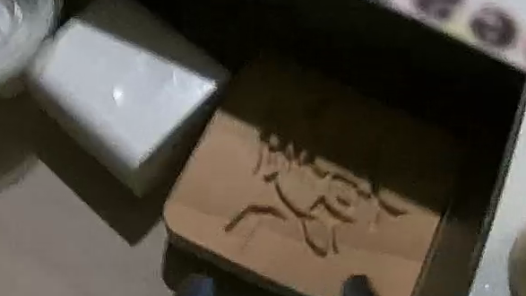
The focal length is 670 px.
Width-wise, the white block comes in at 0.06 m.
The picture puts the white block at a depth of 0.19 m.
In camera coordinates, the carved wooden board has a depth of 0.19 m.
